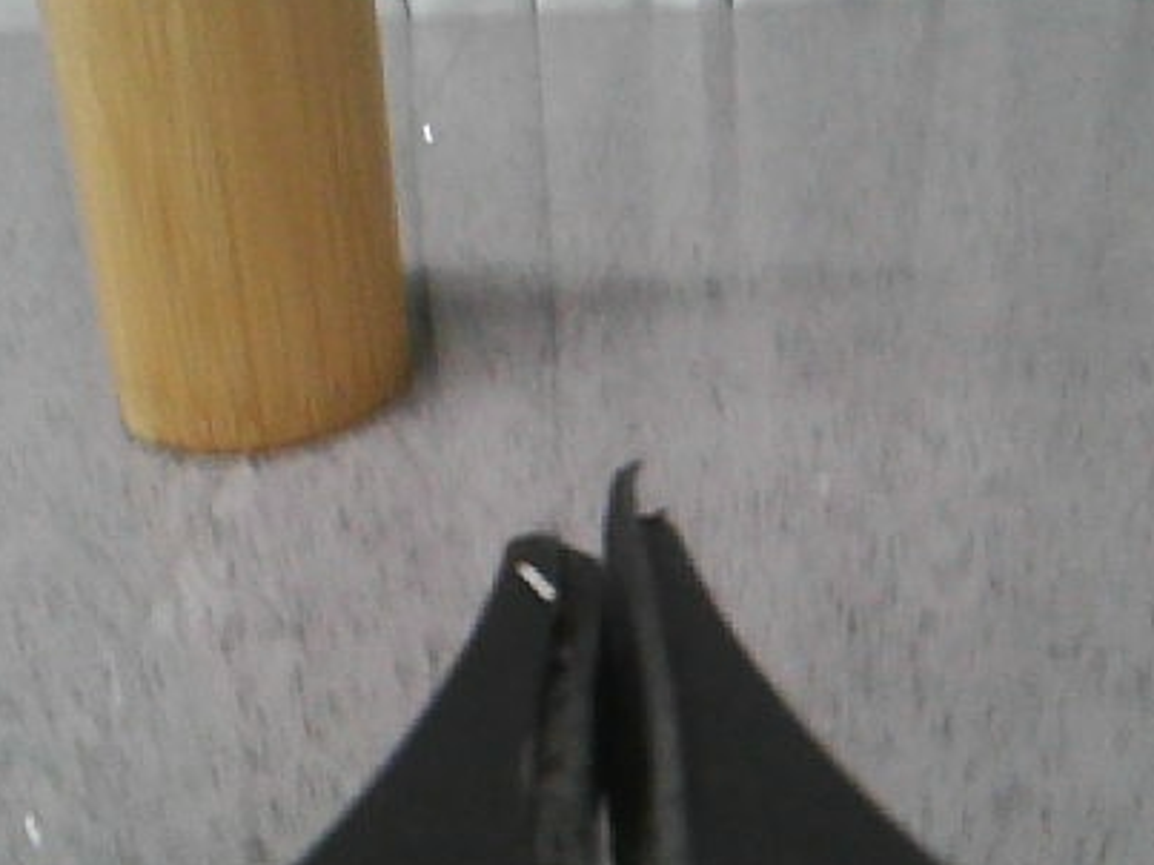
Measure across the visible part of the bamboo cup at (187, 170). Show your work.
Actual size ~ 7.7 cm
Opposite edges: (79, 191), (388, 133)
Size in the image = sqrt((388 - 79)**2 + (191 - 133)**2) = 314 px
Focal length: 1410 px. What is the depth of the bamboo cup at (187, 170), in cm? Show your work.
Distance from the camera = focal length * actual size / size in the image = 1410 * 7.7 / 314 = 34.6 cm
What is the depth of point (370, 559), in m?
0.319
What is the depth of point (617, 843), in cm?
9.7
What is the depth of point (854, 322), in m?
0.412
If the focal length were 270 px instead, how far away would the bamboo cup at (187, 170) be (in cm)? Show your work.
Distance from the camera = focal length * actual size / size in the image = 270 * 7.7 / 314 = 6.6 cm
